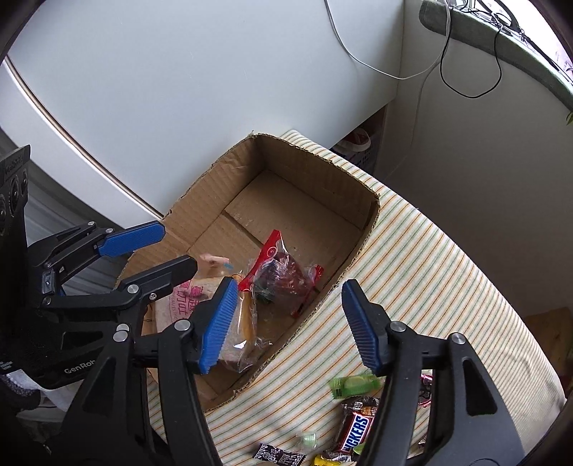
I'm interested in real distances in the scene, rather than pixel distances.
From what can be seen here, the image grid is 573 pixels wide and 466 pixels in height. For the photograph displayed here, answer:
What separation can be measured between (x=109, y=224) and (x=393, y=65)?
600 millimetres

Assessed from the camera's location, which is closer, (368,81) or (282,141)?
(282,141)

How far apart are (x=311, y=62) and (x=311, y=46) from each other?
0.027 metres

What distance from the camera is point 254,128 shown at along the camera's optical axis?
26.6 cm

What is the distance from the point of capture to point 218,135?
0.236 meters

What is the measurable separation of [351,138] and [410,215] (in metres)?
0.426

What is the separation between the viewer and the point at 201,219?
0.766 ft

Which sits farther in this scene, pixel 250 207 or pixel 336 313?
pixel 250 207

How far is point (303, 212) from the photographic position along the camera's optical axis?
0.234m

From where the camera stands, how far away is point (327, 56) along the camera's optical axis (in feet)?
0.822

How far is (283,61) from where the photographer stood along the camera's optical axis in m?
0.217

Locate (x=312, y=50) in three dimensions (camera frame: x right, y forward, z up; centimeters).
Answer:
(3.2, 22.8, 24.1)

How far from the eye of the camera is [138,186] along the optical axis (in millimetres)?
196

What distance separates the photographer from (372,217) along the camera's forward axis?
17.4cm

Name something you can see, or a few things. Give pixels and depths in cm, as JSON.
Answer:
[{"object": "counter", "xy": [429, 258], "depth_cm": 19.1}]

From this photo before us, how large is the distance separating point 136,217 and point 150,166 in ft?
0.206

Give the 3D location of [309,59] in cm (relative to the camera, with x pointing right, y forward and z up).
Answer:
(2.7, 23.7, 22.9)

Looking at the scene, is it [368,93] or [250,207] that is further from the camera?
[368,93]
